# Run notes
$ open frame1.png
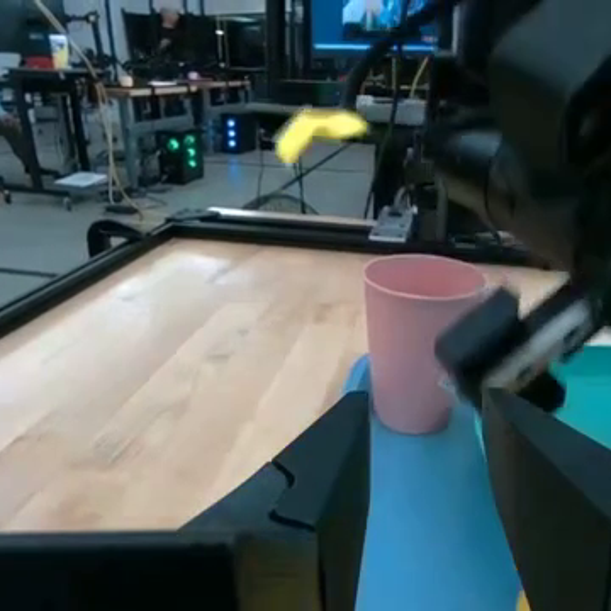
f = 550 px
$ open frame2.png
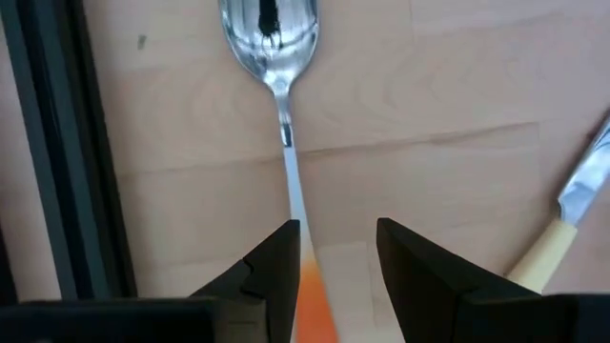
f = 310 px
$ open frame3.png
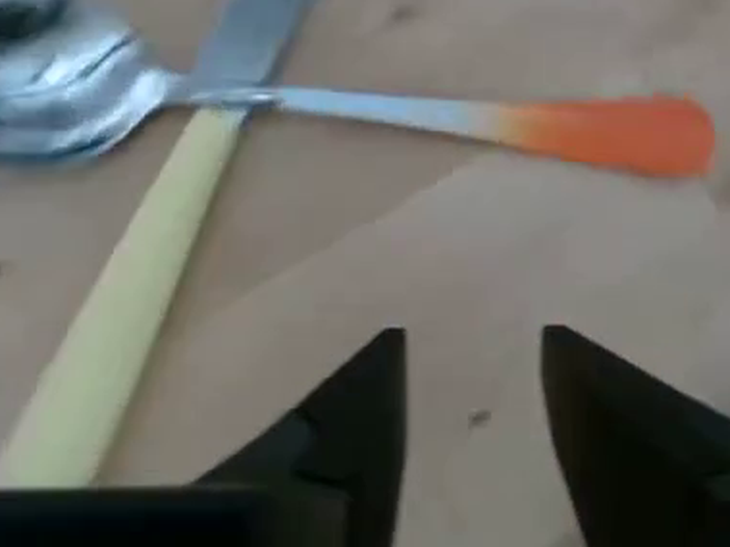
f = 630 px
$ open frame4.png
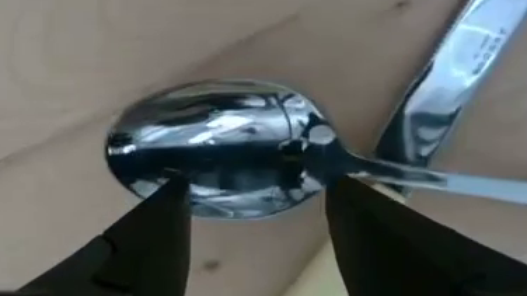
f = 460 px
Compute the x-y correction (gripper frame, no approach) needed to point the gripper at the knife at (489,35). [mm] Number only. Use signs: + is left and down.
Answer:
[-67, -32]
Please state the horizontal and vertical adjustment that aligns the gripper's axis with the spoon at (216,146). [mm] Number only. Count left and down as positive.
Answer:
[9, -9]
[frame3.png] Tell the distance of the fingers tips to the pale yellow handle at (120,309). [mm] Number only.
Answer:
86
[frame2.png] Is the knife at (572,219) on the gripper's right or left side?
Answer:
right
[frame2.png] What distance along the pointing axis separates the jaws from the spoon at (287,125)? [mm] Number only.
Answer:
52
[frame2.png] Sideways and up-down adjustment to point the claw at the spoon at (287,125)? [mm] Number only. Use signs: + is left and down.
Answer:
[20, -27]
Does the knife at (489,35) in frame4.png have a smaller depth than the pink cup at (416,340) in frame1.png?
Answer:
Yes.
